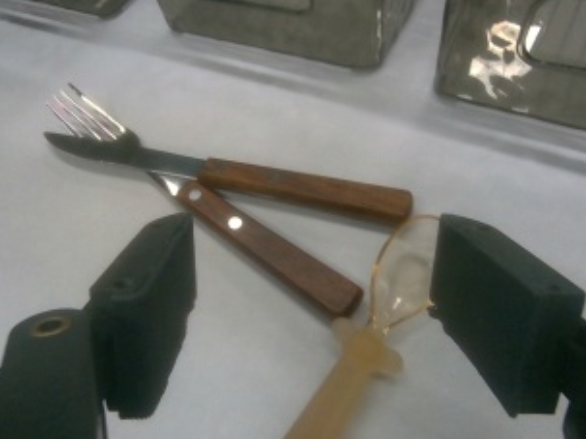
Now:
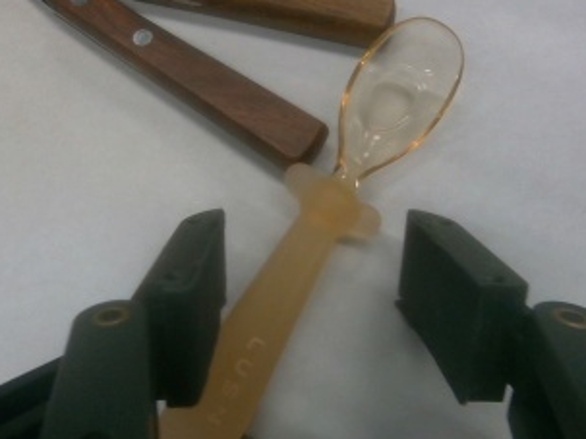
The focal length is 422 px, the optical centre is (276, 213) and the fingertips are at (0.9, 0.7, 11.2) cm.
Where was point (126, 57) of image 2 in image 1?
[223, 235]
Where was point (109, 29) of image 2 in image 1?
[213, 217]
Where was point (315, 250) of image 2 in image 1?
[354, 382]
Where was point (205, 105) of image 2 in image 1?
[277, 272]
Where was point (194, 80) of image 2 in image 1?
[270, 254]
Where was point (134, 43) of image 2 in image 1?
[229, 227]
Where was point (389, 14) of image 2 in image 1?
[408, 206]
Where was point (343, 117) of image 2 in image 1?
[374, 282]
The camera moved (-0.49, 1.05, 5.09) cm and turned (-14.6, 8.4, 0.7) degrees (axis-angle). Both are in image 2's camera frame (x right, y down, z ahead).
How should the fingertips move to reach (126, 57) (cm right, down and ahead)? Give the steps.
In image 1: (223, 235)
Lens distortion: small
Without the rotation = (223, 235) rotated by (14.6, -8.4, -0.7) degrees = (156, 126)
Parallax in y = 126 − 57 = 69 px
Pixels from centre = 126 − 213 = -87 px
Depth = (focal length × move down − pixels from centre × move ahead) ÷ parallax = (422 × 1.05 − (-87) × 5.09) ÷ 69 = (443.1 − (-442.83)) ÷ 69 = 885.93 ÷ 69 = 12.8 cm
Right of the camera = (x − centre x) × depth ÷ focal length = (126 − 276) × 12.8 ÷ 422 = -4.5 cm
Down from the camera = (y − centre y) × depth ÷ focal length = (57 − 213) × 12.8 ÷ 422 = -4.7 cm
From the fingertips = (right, down, depth) − fingertips = (-4.5, -4.7, 12.8) − (0.9, 0.7, 11.2) = (-5.4, -5.4, 1.6) cm
Between the fingers? no
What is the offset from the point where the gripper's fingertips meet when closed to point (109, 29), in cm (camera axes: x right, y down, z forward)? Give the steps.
In image 1: (213, 217)
Lens distortion: small
Without the rotation = (213, 217) rotated by (14.6, -8.4, -0.7) degrees = (144, 107)
Parallax in y = 107 − 29 = 78 px
Pixels from centre = 107 − 213 = -106 px
Depth = (focal length × move down − pixels from centre × move ahead) ÷ parallax = (422 × 1.05 − (-106) × 5.09) ÷ 78 = (443.1 − (-539.54)) ÷ 78 = 982.64 ÷ 78 = 12.6 cm
Right of the camera = (x − centre x) × depth ÷ focal length = (109 − 276) × 12.6 ÷ 422 = -5.0 cm
Down from the camera = (y − centre y) × depth ÷ focal length = (29 − 213) × 12.6 ÷ 422 = -5.5 cm
From the fingertips = (right, down, depth) − fingertips = (-5.0, -5.5, 12.6) − (0.9, 0.7, 11.2) = (-5.9, -6.2, 1.4) cm
Between the fingers? no
